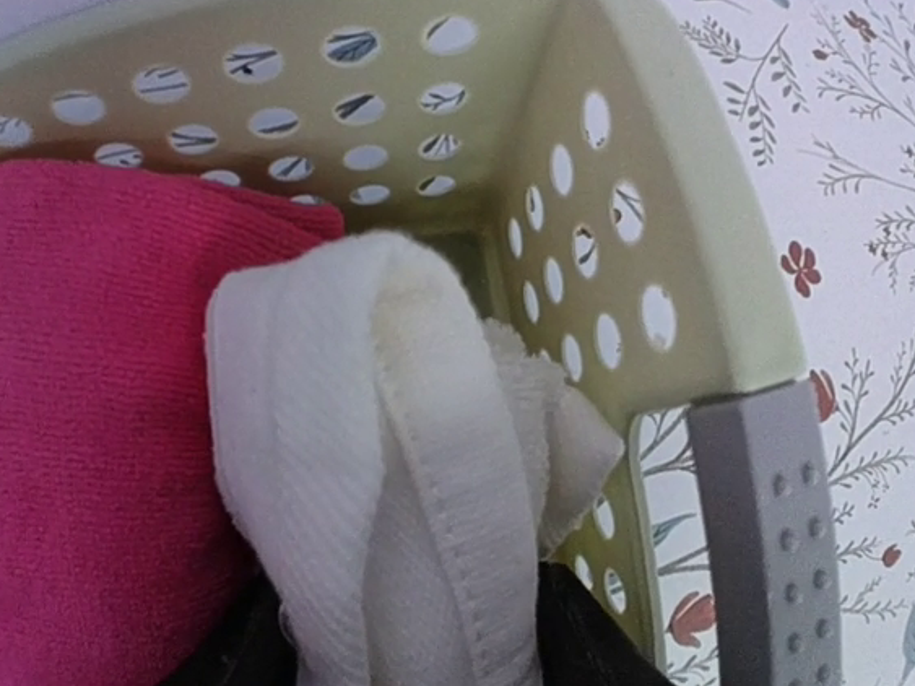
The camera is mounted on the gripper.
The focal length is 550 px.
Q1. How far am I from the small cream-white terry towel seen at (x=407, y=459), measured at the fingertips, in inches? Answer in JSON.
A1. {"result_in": 1.8}

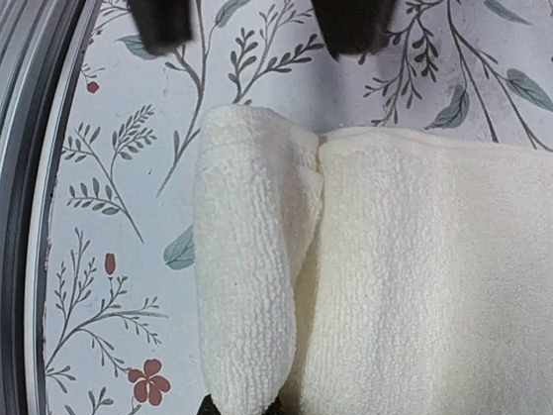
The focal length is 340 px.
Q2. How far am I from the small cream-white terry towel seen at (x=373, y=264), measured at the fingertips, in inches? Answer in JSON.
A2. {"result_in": 2.3}

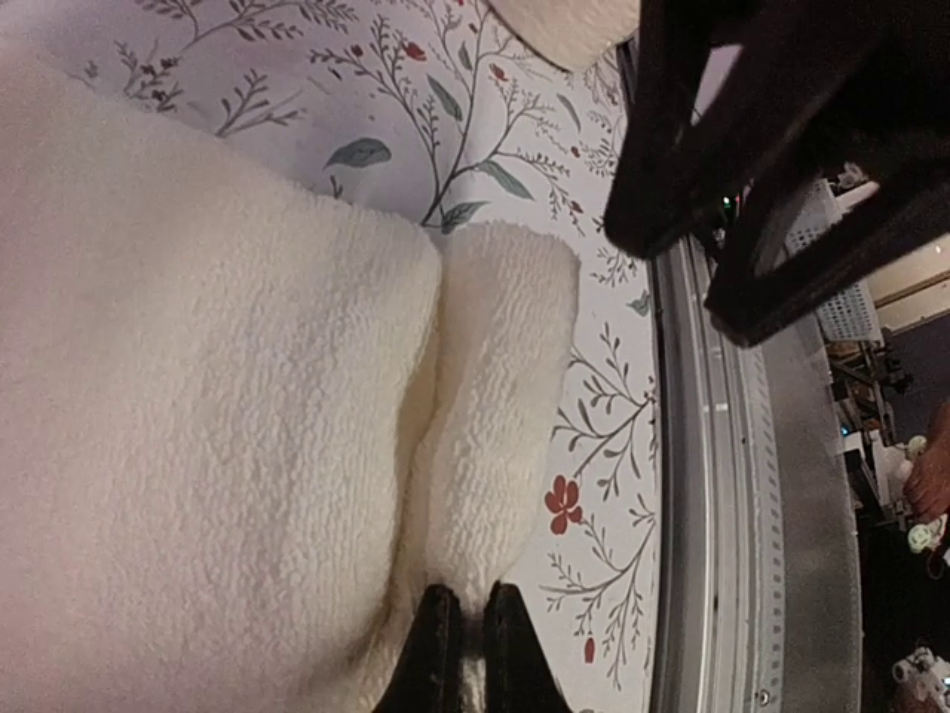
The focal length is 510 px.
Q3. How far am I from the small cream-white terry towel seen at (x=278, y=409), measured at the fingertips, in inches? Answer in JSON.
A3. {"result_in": 2.1}

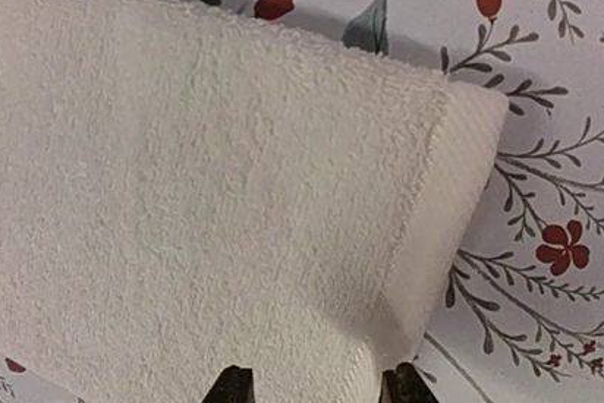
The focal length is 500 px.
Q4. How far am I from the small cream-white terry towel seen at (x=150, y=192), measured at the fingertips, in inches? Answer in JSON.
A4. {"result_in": 2.4}

